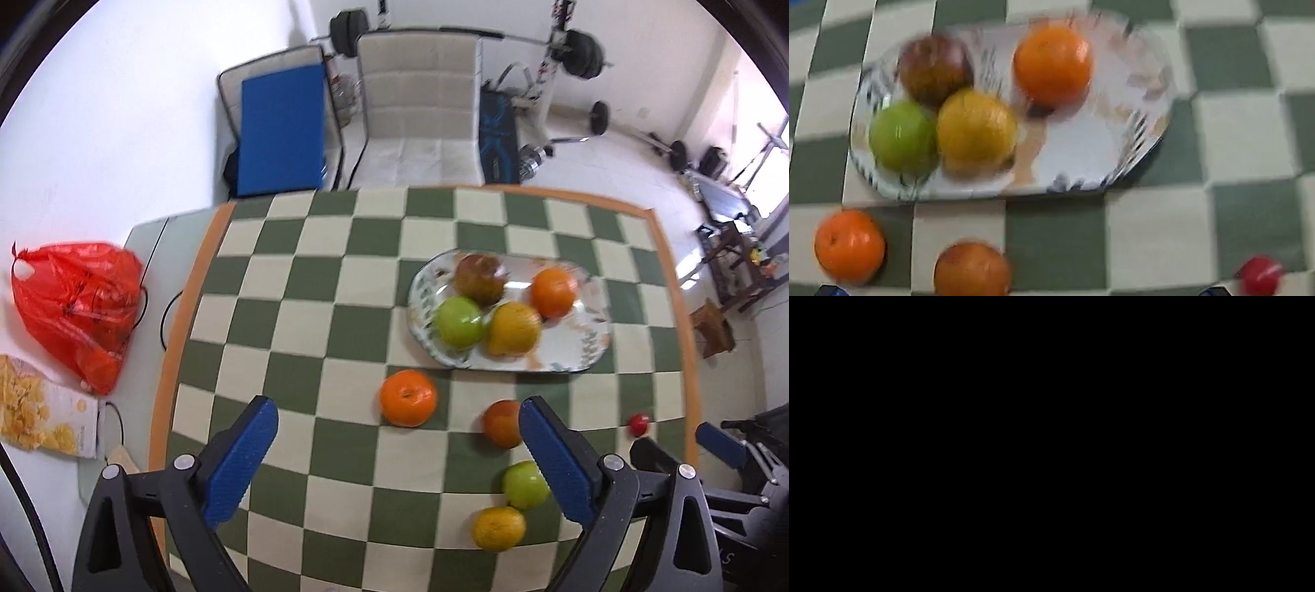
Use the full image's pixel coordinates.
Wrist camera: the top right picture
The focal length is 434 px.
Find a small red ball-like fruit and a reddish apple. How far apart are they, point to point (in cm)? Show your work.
Small red ball-like fruit: at (1260, 276), depth ≈ 26.3 cm
Reddish apple: at (972, 276), depth ≈ 28.5 cm
Gap across the image ≈ 20.0 cm
Depth gap = 28.5 − 26.3 = 2.2 cm
Distance = √(gap across the image² + depth gap²) = √(20.0² + 2.2²) = 20.1 cm
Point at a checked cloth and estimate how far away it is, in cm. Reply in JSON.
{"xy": [1060, 226], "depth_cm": 33.4}
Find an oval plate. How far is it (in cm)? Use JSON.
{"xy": [1116, 142], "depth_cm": 33.4}
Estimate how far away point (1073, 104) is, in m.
0.355
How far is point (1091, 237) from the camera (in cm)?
32.5
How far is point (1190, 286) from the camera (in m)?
0.295
